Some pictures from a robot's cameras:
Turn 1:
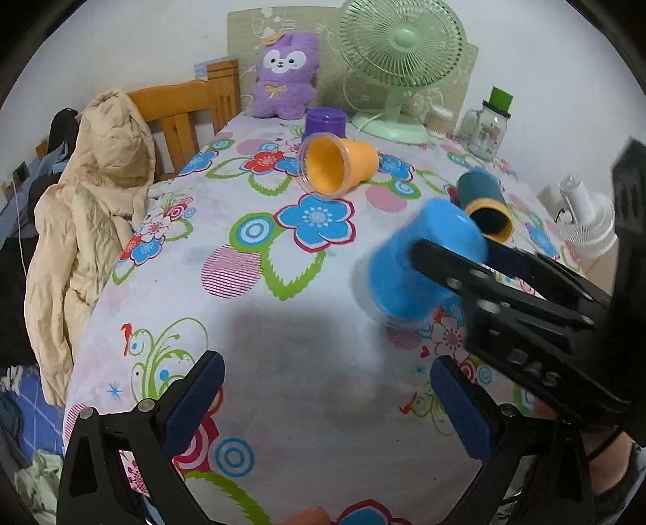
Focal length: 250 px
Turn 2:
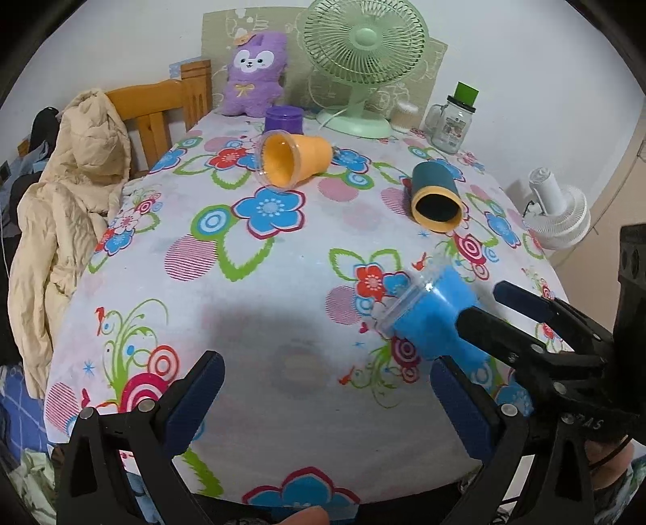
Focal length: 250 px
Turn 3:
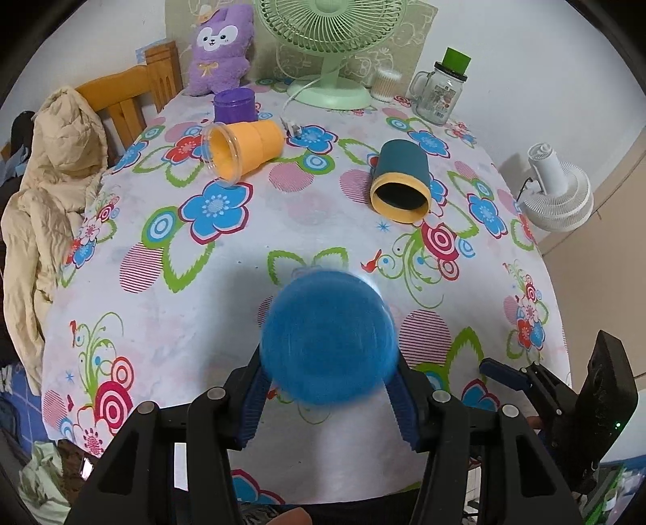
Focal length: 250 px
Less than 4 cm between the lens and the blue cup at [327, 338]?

no

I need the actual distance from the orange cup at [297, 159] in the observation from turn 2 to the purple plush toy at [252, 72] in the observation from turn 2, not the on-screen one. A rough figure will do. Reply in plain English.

About 34 cm, straight-line.

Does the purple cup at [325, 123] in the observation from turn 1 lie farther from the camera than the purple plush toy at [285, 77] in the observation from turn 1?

no

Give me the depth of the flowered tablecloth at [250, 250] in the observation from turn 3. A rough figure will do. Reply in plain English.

23 cm or so.

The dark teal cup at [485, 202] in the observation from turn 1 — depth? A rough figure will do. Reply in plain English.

It's roughly 23 cm from the lens.

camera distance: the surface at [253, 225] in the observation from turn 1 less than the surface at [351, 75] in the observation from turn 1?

yes

